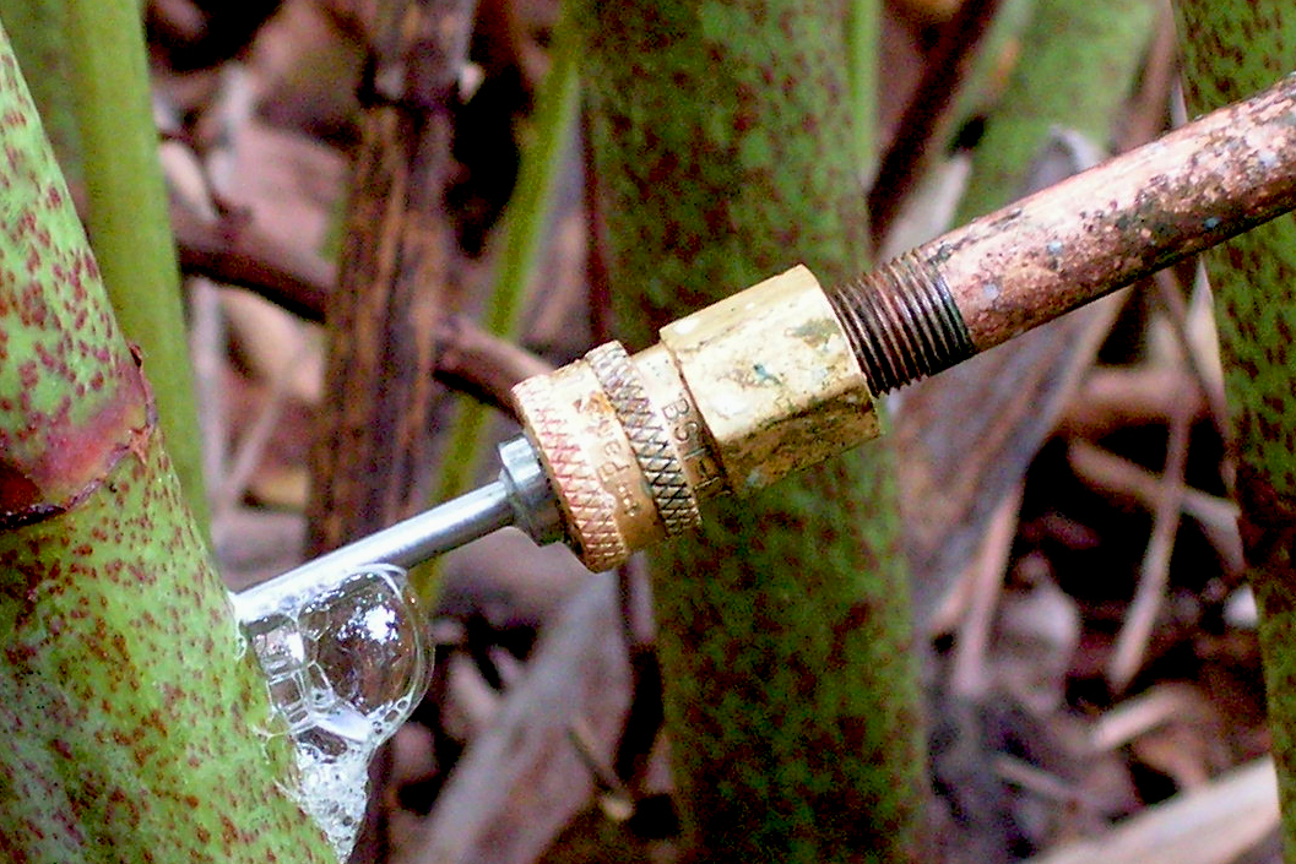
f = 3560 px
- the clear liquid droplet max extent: 27 millimetres.
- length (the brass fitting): 28 millimetres.
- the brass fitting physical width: 15 millimetres.
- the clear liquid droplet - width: 15 millimetres.
